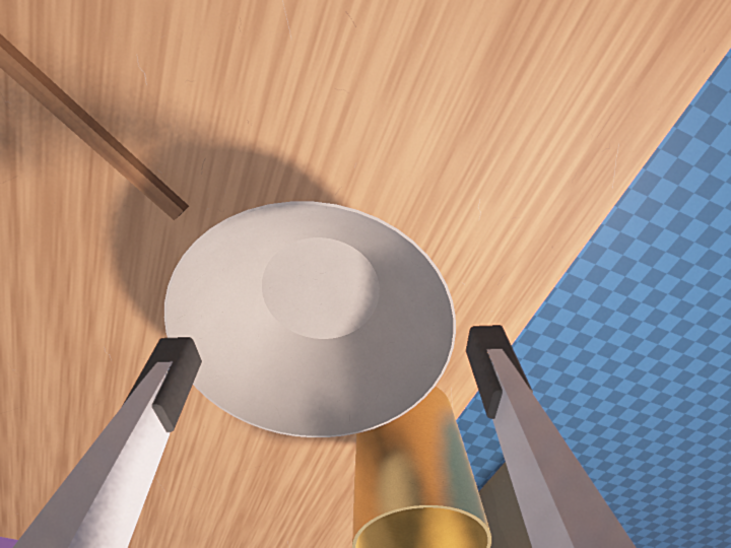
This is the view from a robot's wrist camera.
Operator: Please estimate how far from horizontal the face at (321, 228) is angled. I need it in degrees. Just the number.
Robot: 48
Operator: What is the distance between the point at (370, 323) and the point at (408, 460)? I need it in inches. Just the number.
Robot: 4
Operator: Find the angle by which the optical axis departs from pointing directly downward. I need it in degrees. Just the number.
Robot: 28
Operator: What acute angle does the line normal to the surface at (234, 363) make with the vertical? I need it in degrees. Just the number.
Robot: 54
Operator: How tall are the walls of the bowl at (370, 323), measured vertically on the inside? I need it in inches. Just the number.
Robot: 2
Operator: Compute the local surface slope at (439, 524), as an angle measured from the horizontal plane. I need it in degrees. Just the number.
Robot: 89
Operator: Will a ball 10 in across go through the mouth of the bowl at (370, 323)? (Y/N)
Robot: N.
